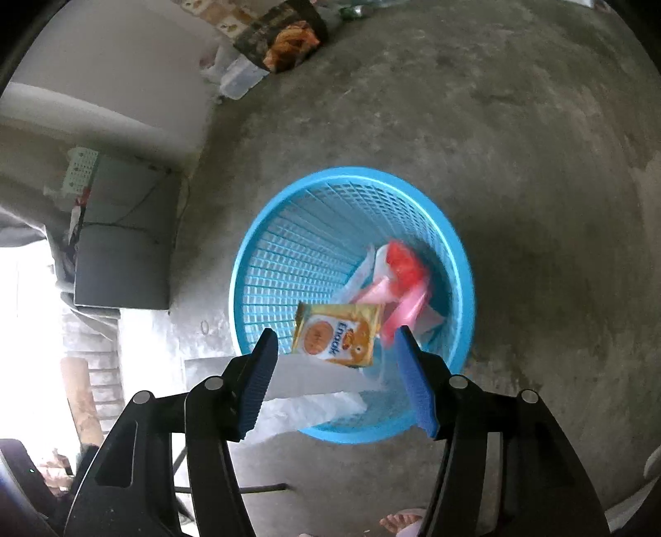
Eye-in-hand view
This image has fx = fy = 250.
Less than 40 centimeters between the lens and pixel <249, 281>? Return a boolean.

True

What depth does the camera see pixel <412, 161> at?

Around 43.1 centimeters

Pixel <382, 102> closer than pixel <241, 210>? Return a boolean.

True

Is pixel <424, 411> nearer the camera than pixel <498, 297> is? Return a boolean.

True

